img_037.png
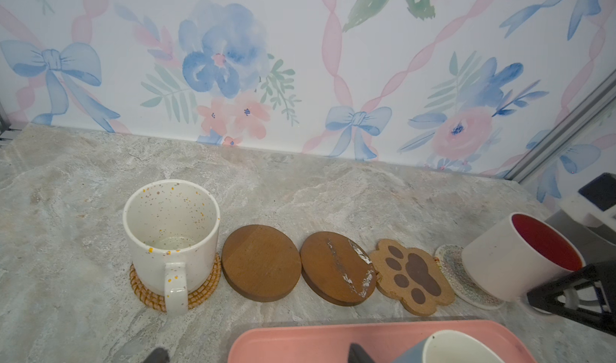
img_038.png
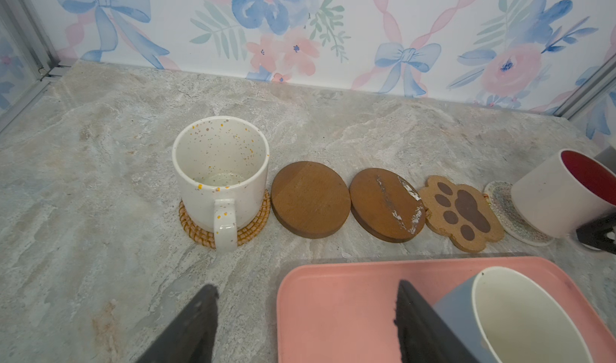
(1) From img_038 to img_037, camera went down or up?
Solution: up
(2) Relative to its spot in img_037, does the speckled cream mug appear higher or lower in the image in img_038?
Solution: higher
